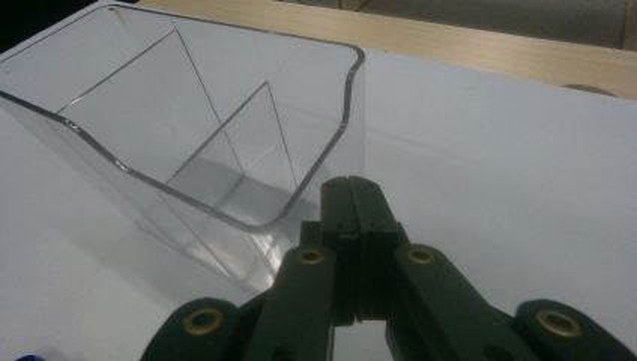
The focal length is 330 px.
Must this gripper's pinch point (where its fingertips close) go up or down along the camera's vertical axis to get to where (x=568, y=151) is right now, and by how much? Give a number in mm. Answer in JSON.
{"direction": "up", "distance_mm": 26}

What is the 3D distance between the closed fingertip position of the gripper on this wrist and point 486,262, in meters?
0.090

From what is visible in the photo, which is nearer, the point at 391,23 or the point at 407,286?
the point at 407,286

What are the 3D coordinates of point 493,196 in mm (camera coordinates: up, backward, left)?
(-8, -178, -97)

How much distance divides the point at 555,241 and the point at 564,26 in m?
1.771

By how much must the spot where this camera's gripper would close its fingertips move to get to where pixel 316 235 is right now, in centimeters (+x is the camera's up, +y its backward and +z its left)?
(-0.5, 3.0, 0.9)

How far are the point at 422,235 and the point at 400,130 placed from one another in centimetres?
7.8

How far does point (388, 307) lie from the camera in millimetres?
77

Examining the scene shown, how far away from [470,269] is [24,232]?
258 millimetres

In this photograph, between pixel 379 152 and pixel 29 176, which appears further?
pixel 29 176

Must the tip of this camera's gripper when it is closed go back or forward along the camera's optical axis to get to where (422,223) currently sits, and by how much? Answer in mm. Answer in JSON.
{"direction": "forward", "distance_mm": 60}

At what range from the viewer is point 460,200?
0.179 m

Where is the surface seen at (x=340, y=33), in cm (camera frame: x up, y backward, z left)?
(15.5, -34.0, -2.4)

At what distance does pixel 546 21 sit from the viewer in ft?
4.851

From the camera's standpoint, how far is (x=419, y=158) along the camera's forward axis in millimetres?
200

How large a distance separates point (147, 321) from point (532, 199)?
207 millimetres

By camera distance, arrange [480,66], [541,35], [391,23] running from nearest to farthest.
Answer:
[480,66]
[391,23]
[541,35]

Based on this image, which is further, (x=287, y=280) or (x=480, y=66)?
(x=480, y=66)

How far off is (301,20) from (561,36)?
5.097ft

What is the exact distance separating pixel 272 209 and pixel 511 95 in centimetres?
18.2

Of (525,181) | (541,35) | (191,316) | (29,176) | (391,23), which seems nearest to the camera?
(191,316)

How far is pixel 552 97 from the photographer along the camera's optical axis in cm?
22.0

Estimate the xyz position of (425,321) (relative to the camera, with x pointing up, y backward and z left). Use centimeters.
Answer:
(-2.4, -5.6, -1.9)

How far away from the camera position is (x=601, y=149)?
0.621ft

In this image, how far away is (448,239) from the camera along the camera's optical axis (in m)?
0.166

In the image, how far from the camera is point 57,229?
198 millimetres

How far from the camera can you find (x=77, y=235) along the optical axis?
0.635 ft
